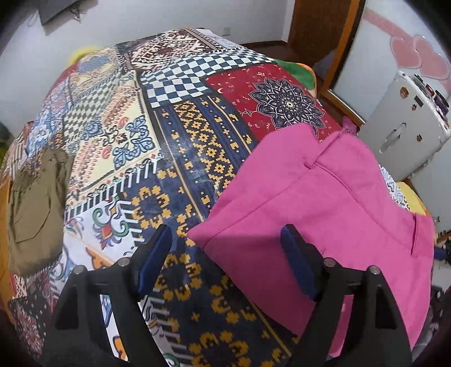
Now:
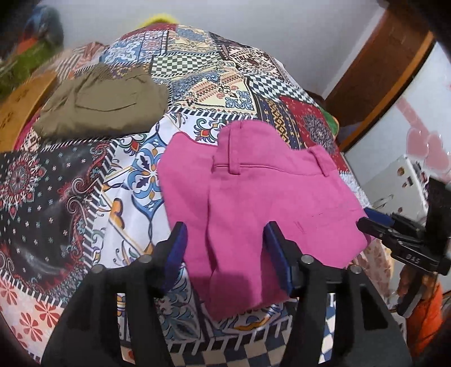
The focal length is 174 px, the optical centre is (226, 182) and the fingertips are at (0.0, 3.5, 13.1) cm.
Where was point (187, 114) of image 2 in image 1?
[80, 213]
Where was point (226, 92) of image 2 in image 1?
[113, 140]
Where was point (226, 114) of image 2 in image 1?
[119, 182]
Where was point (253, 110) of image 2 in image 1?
[153, 148]
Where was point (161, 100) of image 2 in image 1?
[59, 202]
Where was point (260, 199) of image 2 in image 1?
out of view
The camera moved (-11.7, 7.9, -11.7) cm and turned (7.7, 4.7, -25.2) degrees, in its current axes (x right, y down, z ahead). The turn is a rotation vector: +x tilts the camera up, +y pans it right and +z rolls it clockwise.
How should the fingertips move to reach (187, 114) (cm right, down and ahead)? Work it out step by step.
In image 1: (80, 213)
Lens distortion: too large to triangulate
Depth by eye ≈ 24.2 cm
Right of the camera ≈ -5.8 cm
Down from the camera ≈ -10.2 cm
Offset = (right, down, depth) − fingertips = (-5.8, -10.2, 24.2) − (0.0, 3.5, 13.1) = (-5.8, -13.7, 11.1) cm
Would closing now pinch that exact spot? no
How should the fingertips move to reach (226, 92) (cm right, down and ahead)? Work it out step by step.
In image 1: (113, 140)
Lens distortion: too large to triangulate
Depth by eye ≈ 28.1 cm
Right of the camera ≈ 0.0 cm
Down from the camera ≈ -15.9 cm
Offset = (right, down, depth) − fingertips = (0.0, -15.9, 28.1) − (0.0, 3.5, 13.1) = (0.0, -19.4, 15.0) cm
Would closing now pinch that exact spot? no
